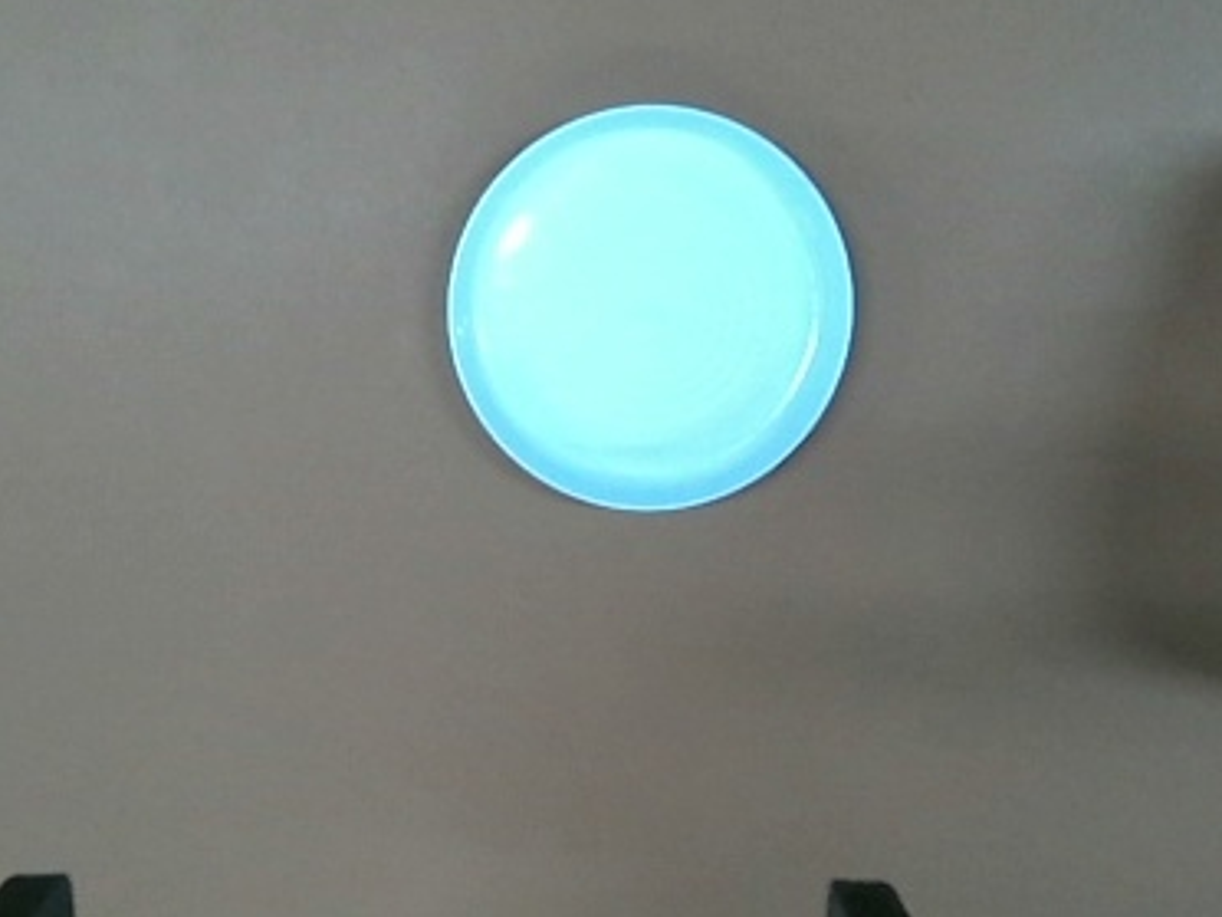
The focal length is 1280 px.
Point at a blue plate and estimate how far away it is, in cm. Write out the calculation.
Location: (655, 290)
Edge pixels: (448, 307), (852, 307)
Apparent span = 852 - 448 = 404 px
True span: about 18.6 cm
Depth = focal length * true span / apparent span = 1280 * 18.6 / 404 = 58.9 cm
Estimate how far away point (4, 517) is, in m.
0.640
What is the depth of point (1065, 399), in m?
0.598
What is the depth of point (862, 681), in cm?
62.2
